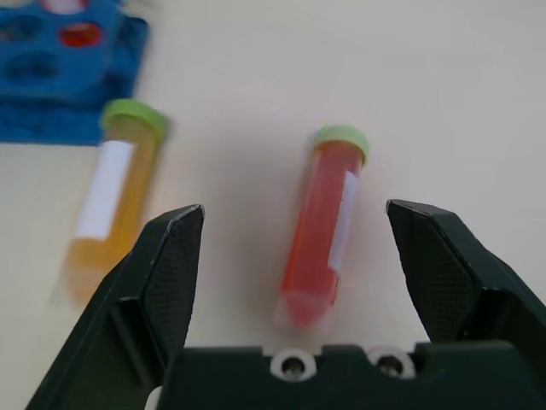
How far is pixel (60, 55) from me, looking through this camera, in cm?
18.9 cm.
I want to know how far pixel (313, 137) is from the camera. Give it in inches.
About 8.8 in.
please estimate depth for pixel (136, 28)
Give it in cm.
Close to 24.7 cm.
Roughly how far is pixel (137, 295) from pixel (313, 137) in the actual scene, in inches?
Just about 7.1 in.
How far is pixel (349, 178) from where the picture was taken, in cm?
It's roughly 18.3 cm from the lens.
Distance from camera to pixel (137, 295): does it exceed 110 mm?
No.
